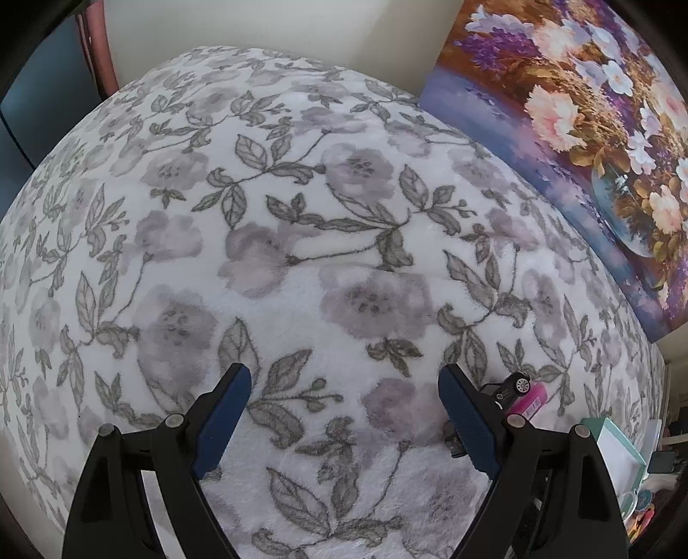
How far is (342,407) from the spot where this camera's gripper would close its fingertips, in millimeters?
35

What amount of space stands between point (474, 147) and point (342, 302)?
25.5 centimetres

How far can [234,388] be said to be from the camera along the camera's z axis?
9.3cm

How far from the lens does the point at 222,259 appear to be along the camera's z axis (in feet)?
0.54

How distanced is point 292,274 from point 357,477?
135mm

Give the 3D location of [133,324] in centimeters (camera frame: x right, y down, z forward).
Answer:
(-14.4, 2.0, 13.9)

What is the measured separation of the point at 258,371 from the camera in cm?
14.5

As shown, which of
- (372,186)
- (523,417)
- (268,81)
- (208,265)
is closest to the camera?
(523,417)

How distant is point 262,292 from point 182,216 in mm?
94

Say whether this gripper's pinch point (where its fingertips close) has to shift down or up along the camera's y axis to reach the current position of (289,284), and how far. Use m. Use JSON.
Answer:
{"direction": "up", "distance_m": 0.042}

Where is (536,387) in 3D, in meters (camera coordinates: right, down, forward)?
(0.154, 0.073, 0.159)

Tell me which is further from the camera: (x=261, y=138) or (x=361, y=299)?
(x=261, y=138)

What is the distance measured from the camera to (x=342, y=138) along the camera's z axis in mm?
219

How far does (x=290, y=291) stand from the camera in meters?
0.16

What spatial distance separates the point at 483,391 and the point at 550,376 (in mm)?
99

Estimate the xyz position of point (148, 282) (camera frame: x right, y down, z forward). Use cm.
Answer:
(-13.8, -0.9, 15.0)

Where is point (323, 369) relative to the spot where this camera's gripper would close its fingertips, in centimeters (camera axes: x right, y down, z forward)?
(-1.2, 0.9, 2.1)

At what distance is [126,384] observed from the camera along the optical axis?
0.412 ft

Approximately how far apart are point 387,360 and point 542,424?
158 millimetres

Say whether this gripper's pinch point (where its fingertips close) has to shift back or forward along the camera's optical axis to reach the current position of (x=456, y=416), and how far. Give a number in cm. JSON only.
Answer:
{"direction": "back", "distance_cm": 4.0}

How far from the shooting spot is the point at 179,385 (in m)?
0.13

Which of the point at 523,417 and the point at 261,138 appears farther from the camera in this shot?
the point at 261,138

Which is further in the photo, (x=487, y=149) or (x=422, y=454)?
(x=487, y=149)

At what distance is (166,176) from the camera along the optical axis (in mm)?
180

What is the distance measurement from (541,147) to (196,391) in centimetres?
40.7

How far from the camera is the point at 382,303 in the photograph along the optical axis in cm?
17.0

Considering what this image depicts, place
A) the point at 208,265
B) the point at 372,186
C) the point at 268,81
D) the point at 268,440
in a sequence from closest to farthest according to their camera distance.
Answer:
the point at 268,440, the point at 208,265, the point at 372,186, the point at 268,81
